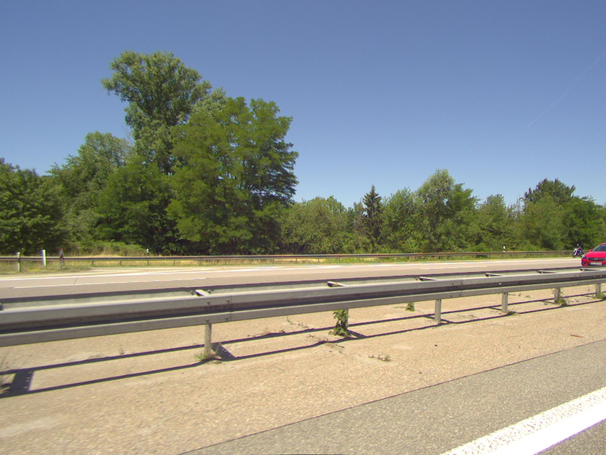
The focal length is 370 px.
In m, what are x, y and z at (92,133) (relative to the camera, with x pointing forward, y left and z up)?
(66.00, 36.60, 15.75)

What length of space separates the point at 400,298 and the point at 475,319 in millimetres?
1895

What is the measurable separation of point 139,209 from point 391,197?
3403 centimetres

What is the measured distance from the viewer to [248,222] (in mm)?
43014

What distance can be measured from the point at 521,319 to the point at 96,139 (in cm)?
7609

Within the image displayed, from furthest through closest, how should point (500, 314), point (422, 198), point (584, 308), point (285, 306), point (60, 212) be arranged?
point (422, 198) > point (60, 212) > point (584, 308) > point (500, 314) > point (285, 306)

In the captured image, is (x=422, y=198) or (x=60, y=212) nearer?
(x=60, y=212)

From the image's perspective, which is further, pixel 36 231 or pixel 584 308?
pixel 36 231

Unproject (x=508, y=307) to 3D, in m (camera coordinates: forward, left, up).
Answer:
(7.34, -4.10, -1.53)

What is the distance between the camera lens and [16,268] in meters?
18.5

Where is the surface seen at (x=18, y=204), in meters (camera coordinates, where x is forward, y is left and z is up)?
(32.68, 24.44, 1.91)

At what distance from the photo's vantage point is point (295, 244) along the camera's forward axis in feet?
244

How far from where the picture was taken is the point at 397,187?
41.8 m

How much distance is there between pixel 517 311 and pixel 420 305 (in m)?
1.83

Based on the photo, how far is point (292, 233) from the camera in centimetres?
7197

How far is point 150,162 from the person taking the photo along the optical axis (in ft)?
186

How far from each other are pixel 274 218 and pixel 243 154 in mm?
10475

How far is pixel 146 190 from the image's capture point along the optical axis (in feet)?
179

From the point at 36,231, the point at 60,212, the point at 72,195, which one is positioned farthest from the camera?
the point at 72,195

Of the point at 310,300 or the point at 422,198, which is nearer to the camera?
the point at 310,300

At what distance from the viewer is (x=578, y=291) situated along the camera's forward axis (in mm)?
9998

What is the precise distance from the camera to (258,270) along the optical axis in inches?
679

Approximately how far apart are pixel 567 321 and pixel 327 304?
4606 mm
